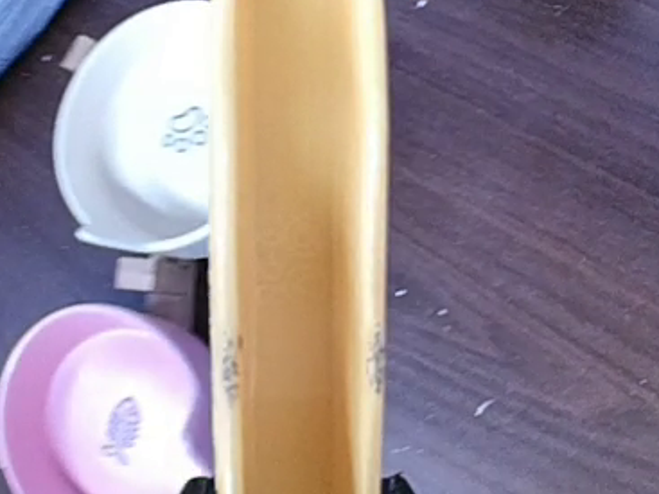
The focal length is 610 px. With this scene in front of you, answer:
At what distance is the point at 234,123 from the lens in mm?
69

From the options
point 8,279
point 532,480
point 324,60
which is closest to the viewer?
point 324,60

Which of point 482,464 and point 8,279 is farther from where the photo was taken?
point 8,279

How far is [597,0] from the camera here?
0.28 m

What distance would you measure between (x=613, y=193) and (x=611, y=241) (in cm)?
2.3

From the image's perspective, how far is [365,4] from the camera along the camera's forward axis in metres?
0.07

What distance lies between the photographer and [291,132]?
0.244 feet

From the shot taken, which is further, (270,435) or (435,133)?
(435,133)

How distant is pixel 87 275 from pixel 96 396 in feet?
0.25

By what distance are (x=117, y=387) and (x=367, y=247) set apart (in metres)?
0.26

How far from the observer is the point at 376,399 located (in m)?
0.07

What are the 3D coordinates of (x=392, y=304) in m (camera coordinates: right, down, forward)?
(0.030, 0.027, 0.288)

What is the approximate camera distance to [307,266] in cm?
7.6

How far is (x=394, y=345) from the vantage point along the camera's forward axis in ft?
0.94

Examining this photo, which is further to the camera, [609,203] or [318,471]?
[609,203]

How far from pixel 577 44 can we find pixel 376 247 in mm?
258

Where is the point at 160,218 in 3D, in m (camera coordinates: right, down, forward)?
(-0.084, -0.014, 0.295)

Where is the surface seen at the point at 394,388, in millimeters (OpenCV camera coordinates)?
(31, 67, 282)

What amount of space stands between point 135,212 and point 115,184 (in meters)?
0.02

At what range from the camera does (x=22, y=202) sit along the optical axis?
35.7 cm

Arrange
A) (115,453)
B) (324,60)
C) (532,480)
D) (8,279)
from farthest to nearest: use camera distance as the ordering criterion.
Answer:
(8,279) → (115,453) → (532,480) → (324,60)

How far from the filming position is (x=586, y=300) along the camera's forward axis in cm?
26.4

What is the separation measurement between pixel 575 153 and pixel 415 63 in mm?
93
